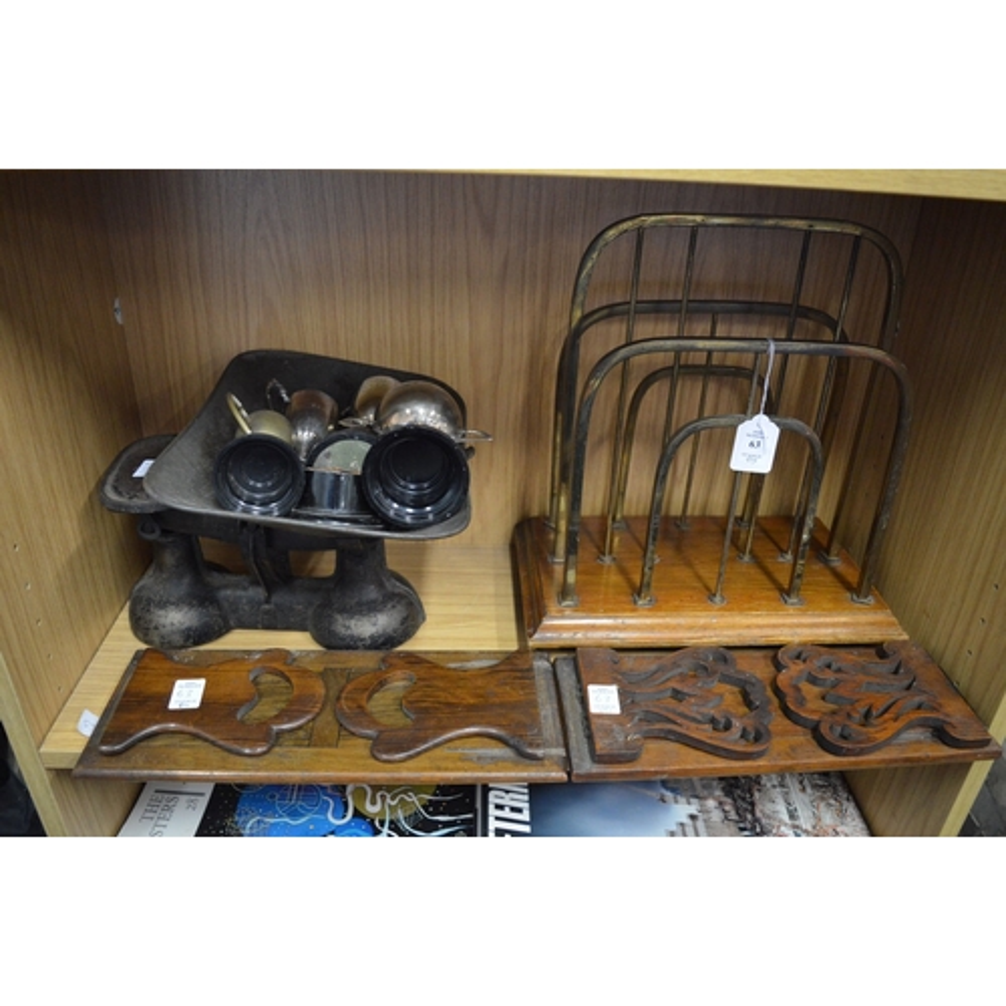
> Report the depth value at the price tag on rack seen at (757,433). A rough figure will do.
Approximately 918 millimetres.
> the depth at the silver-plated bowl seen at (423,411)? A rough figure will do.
The silver-plated bowl seen at (423,411) sits about 931 millimetres away.
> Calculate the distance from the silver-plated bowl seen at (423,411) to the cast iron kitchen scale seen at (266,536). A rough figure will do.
Looks like 158 millimetres.
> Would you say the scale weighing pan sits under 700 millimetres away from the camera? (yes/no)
No
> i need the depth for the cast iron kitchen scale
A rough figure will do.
Depth: 954 millimetres.
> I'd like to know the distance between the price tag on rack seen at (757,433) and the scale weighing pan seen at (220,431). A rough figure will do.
415 millimetres
